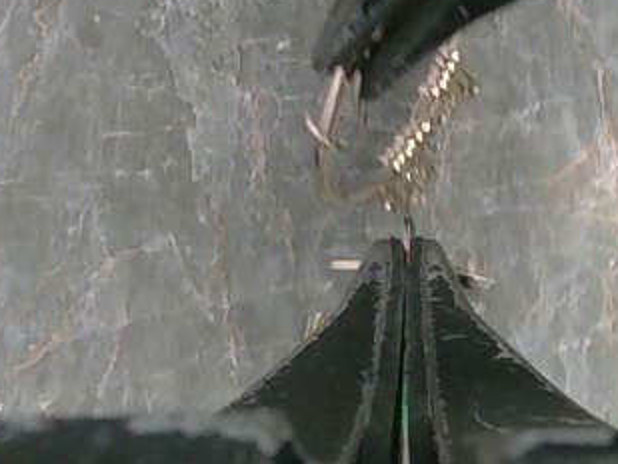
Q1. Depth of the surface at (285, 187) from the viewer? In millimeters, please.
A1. 319mm or so.

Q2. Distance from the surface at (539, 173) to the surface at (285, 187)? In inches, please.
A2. Best guess: 3.6in.

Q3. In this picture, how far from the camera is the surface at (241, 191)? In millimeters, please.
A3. 321mm or so.

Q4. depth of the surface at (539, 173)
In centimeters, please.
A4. The camera is 30.3cm from the surface at (539, 173).

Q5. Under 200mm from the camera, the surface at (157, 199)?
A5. no

